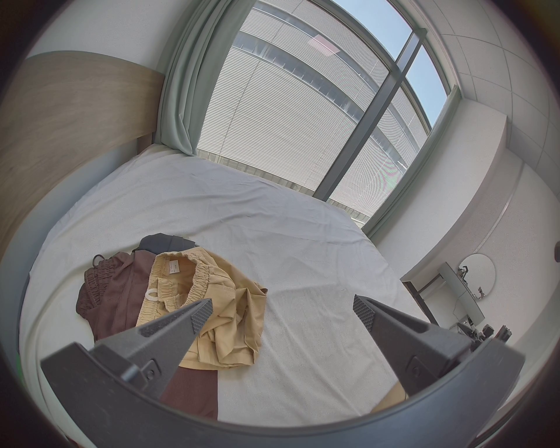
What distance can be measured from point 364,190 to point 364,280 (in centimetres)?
129.5

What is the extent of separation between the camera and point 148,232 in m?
0.36

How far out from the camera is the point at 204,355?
20.9 centimetres

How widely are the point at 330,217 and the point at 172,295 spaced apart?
4.059 ft

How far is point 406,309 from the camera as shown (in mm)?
686

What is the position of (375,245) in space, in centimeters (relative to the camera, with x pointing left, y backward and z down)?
(-138.8, -194.3, 30.8)

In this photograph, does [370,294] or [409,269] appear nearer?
[370,294]

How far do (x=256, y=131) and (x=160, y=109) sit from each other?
70.8 cm

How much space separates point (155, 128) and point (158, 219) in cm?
82.3

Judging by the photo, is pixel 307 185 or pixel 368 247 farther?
pixel 307 185

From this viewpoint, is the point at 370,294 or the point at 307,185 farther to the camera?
the point at 307,185

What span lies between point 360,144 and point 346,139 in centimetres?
15.8

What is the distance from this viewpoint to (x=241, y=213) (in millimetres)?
685

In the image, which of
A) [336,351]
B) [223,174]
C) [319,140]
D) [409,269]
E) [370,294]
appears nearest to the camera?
[336,351]

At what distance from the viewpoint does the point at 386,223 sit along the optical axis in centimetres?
186.5

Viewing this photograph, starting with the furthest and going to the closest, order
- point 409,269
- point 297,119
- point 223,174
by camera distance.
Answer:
point 409,269, point 297,119, point 223,174

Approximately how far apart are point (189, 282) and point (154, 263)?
9.0 cm

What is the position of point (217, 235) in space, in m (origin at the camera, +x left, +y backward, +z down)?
(0.220, -0.514, 0.039)

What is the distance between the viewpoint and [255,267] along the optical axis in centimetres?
49.0

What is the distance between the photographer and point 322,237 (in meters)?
0.89

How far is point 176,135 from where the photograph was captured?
0.77 meters

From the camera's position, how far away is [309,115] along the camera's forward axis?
1.09 meters

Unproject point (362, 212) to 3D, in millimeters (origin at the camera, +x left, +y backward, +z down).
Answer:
(-1126, -1888, -165)
